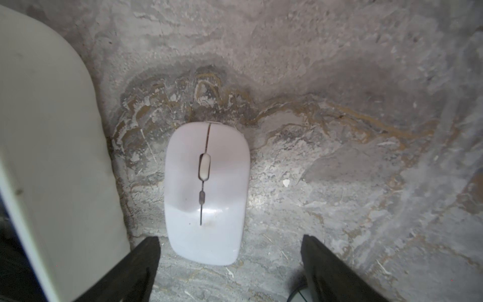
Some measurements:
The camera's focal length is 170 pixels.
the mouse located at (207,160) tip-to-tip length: 10.3 cm
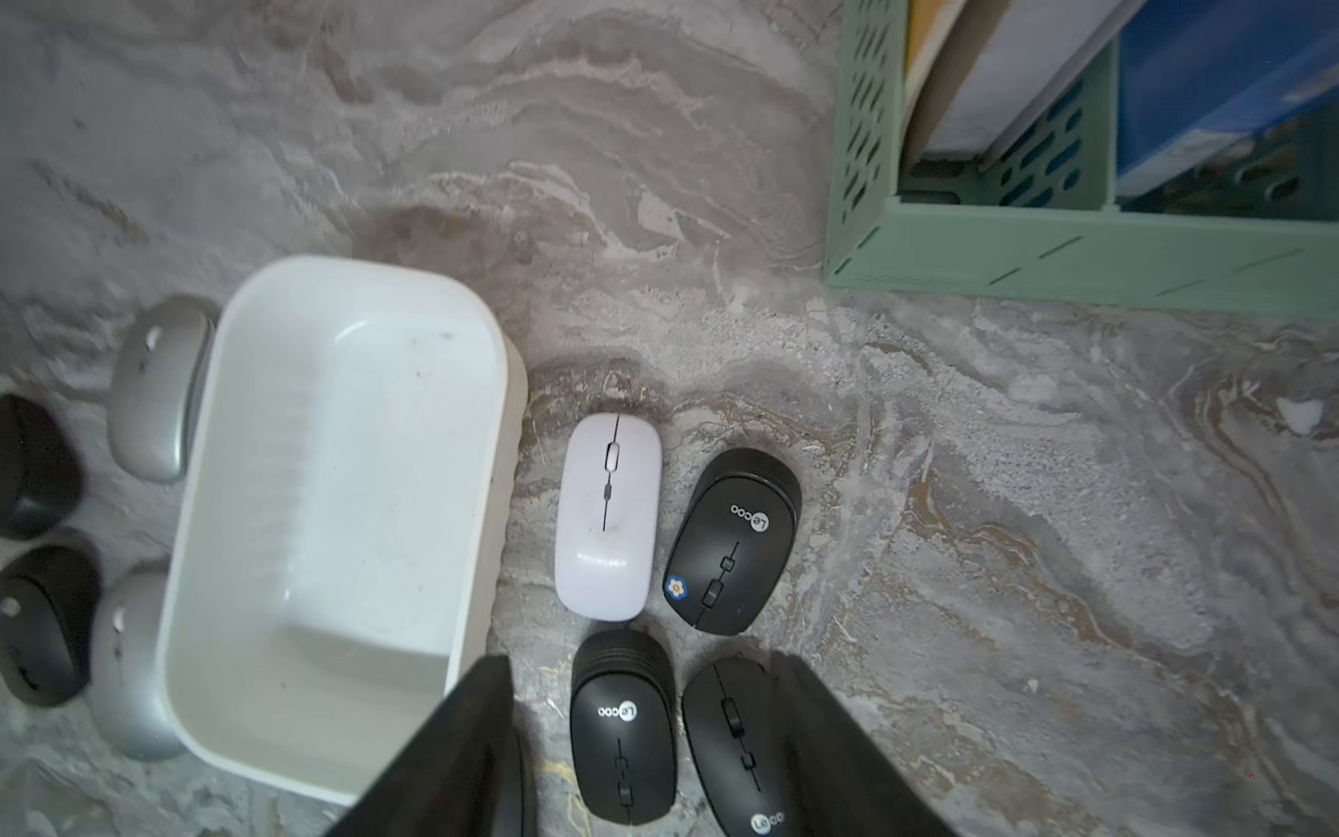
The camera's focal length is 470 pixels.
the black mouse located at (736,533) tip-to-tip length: 9.9 cm
